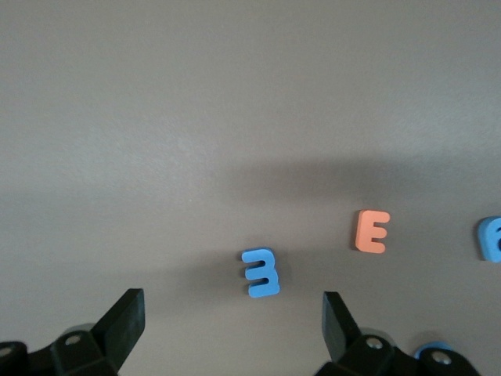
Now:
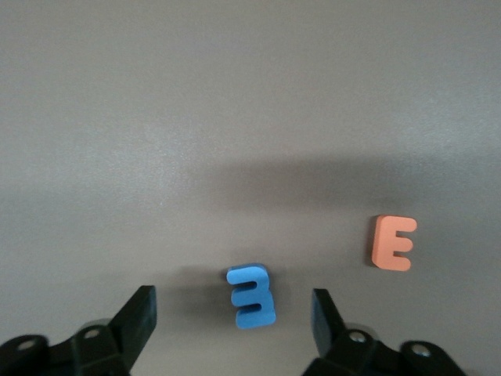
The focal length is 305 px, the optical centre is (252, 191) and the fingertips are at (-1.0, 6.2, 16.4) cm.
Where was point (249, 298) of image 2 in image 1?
[259, 273]
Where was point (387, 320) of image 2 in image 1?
[367, 292]
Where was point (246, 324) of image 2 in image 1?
[257, 294]
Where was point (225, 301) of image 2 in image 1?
[240, 276]
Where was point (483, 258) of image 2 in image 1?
[442, 244]
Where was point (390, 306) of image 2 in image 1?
[369, 281]
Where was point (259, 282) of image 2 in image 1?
[267, 261]
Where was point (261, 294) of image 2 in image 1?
[268, 270]
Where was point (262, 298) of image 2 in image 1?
[269, 273]
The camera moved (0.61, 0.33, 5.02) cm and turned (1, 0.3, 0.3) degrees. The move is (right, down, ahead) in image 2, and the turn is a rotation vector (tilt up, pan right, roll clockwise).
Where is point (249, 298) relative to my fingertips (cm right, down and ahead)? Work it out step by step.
Match in image 1: (259, 273)
Lens distortion: small
With the camera's turn undone = (259, 273) rotated by (-1, -0.3, -0.3) degrees = (258, 279)
Parallax in y = 279 - 298 = -19 px
Pixels from centre = 279 - 191 = 88 px
Depth = (focal length * move down - pixels from centre * move ahead) / parallax = (305 * 0.33 - 88 * 5.02) / (-19) = (100.65 - 441.76) / (-19) = -341.11 / (-19) = 18.0 cm
Right of the camera = (x - centre x) * depth / focal length = (249 - 252) * 18.0 / 305 = -0.2 cm
Down from the camera = (y - centre y) * depth / focal length = (298 - 191) * 18.0 / 305 = 6.3 cm
Offset = (right, down, depth) - fingertips = (-0.2, 6.3, 18.0) - (-1.0, 6.2, 16.4) = (0.8, 0.1, 1.6) cm
Would closing now pinch that exact spot? maybe
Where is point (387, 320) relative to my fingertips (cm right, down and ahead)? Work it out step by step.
Match in image 1: (367, 292)
Lens distortion: small
With the camera's turn undone = (367, 292) rotated by (-1, -0.3, -0.3) degrees = (366, 297)
Parallax in y = 297 - 320 = -23 px
Pixels from centre = 297 - 191 = 106 px
Depth = (focal length * move down - pixels from centre * move ahead) / parallax = (305 * 0.33 - 106 * 5.02) / (-23) = (100.65 - 532.12) / (-23) = -431.47 / (-23) = 18.8 cm
Right of the camera = (x - centre x) * depth / focal length = (387 - 252) * 18.8 / 305 = 8.3 cm
Down from the camera = (y - centre y) * depth / focal length = (320 - 191) * 18.8 / 305 = 8.0 cm
Offset = (right, down, depth) - fingertips = (8.3, 8.0, 18.8) - (-1.0, 6.2, 16.4) = (9.3, 1.8, 2.4) cm
Would closing now pinch that exact spot? no
